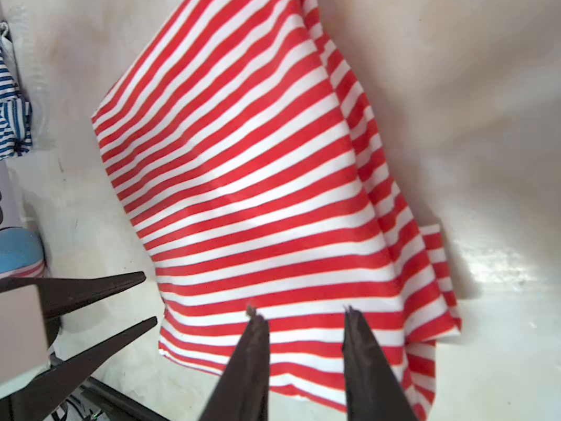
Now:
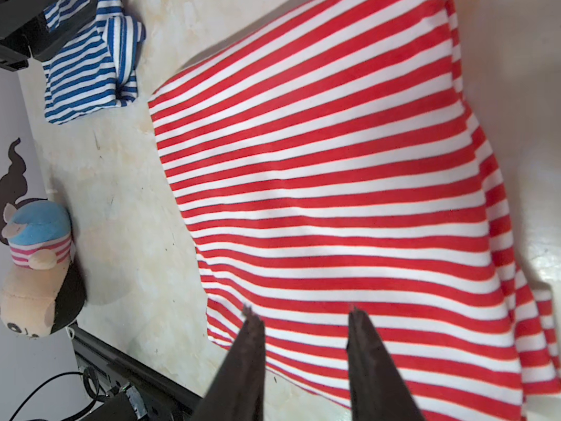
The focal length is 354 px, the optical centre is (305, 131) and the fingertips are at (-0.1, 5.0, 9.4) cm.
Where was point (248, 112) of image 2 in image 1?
[165, 105]
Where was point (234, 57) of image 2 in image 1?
[146, 55]
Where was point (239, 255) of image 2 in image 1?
[178, 252]
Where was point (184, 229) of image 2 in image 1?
[137, 242]
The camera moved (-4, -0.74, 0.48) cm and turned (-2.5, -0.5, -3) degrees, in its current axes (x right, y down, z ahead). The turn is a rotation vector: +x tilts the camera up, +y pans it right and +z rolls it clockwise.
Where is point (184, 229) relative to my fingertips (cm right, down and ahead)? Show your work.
Match in image 1: (137, 242)
Lens distortion: small
With the camera's turn undone = (137, 242) rotated by (2.5, 0.5, 3) degrees = (138, 216)
Disparity in x = 138 - 184 = -46 px
Pixels from centre = 138 - 305 = -167 px
Depth = (focal length · move right - pixels from centre · move ahead) / disparity = (354 · (-4) - (-167) · 0.48) / (-46) = (-1416 - (-80.16)) / (-46) = -1335.84 / (-46) = 29.0 cm
Right of the camera ≈ -10.0 cm
Down from the camera ≈ 7.6 cm
From the fingertips = (right, down, depth) - fingertips = (-10.0, 7.6, 29.0) - (-0.1, 5.0, 9.4) = (-9.9, 2.6, 19.6) cm
Would the fingertips close on that exact spot? no
